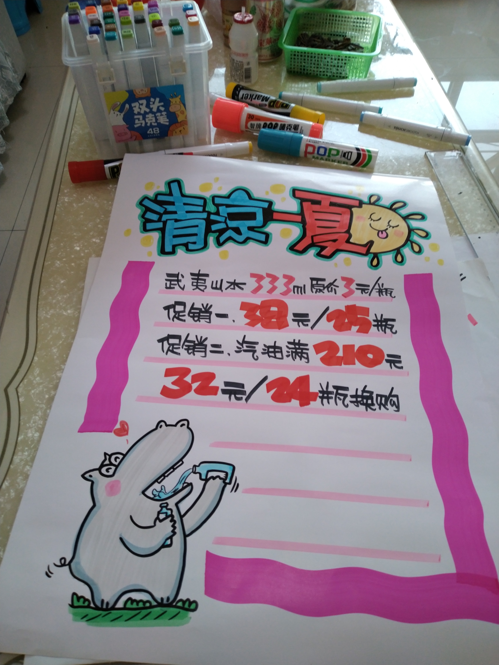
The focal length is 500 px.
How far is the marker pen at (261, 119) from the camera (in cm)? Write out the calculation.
Edges: (212, 110), (322, 137)
Real span across the view ≈ 16.0 cm
Span in the image = √((322 - 212)² + (137 - 110)²) = 113 px
Depth = focal length · real span / span in the image = 500 · 16.0 / 113 = 70.8 cm
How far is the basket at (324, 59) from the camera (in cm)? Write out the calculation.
Edges: (278, 43), (381, 43)
Real span across the view ≈ 16.6 cm
Span in the image = 381 - 278 = 103 px
Depth = focal length · real span / span in the image = 500 · 16.6 / 103 = 80.6 cm
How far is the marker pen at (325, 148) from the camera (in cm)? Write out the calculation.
Edges: (257, 138), (376, 159)
Real span across the view ≈ 16.4 cm
Span in the image = √((376 - 257)² + (159 - 138)²) = 121 px
Depth = focal length · real span / span in the image = 500 · 16.4 / 121 = 67.8 cm
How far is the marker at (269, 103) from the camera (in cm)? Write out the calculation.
Edges: (226, 88), (324, 121)
Real span across the view ≈ 15.5 cm
Span in the image = √((324 - 226)² + (121 - 88)²) = 103 px
Depth = focal length · real span / span in the image = 500 · 15.5 / 103 = 75.2 cm
